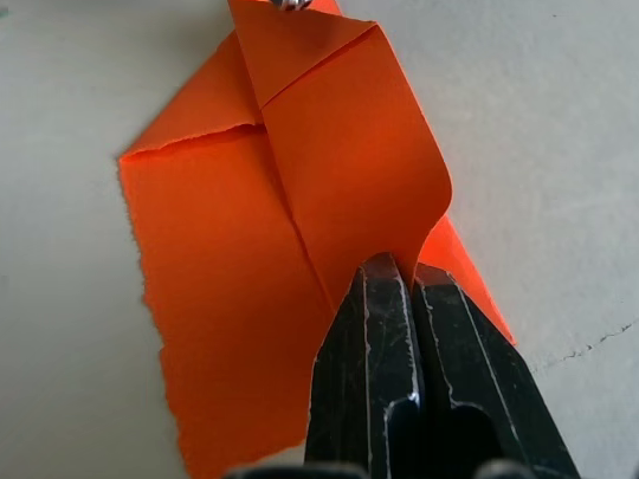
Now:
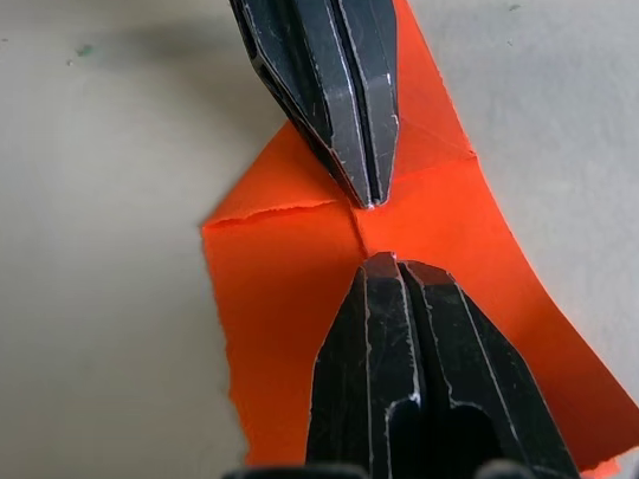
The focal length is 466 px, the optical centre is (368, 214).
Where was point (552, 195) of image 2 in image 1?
[455, 122]
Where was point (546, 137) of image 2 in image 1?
[449, 75]
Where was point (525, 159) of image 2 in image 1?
[430, 93]
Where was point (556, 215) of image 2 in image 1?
[459, 139]
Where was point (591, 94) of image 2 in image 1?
[491, 38]
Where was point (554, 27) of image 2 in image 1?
out of view
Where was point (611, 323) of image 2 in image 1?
[511, 227]
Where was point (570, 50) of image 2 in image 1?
[472, 3]
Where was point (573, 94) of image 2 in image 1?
[474, 38]
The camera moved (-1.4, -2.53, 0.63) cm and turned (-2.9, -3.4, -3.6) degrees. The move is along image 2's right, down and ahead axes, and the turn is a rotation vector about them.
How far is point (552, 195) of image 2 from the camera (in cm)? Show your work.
Match in image 1: (455, 122)
Lens distortion: small
Without the rotation = (455, 122) rotated by (2.9, 3.4, 3.6) degrees = (492, 103)
Shift in y = 103 - 195 = -92 px
Pixels from centre = 103 - 214 = -111 px
Depth = (focal length * move down - pixels from centre * move ahead) / shift = (466 * (-2.53) - (-111) * 0.63) / (-92) = (-1178.98 - (-69.93)) / (-92) = -1109.05 / (-92) = 12.1 cm
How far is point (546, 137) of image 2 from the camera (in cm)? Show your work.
Match in image 1: (449, 75)
Lens distortion: small
Without the rotation = (449, 75) rotated by (2.9, 3.4, 3.6) degrees = (489, 53)
Shift in y = 53 - 137 = -84 px
Pixels from centre = 53 - 214 = -161 px
Depth = (focal length * move down - pixels from centre * move ahead) / shift = (466 * (-2.53) - (-161) * 0.63) / (-84) = (-1178.98 - (-101.43)) / (-84) = -1077.55 / (-84) = 12.8 cm
